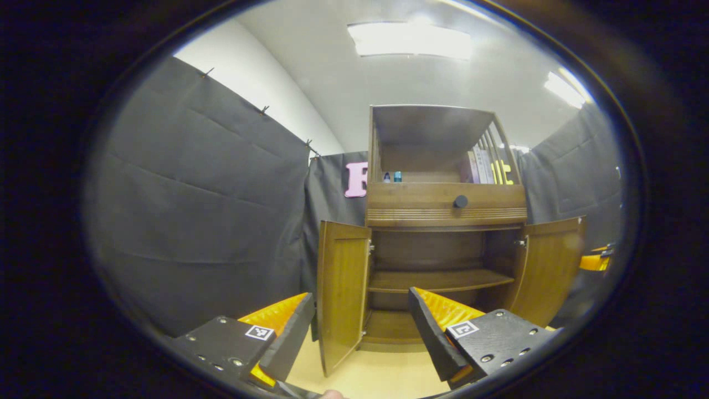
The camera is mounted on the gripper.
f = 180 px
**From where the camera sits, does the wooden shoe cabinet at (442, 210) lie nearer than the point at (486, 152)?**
Yep.

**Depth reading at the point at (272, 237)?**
565 mm.

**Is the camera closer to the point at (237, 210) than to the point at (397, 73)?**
Yep.

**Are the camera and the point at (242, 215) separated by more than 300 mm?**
Yep.

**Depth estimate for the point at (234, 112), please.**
455 mm.

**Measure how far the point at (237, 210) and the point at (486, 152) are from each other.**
750 mm.

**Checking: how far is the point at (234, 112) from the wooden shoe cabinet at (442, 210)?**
722 mm.

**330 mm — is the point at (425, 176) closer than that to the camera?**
Nope.

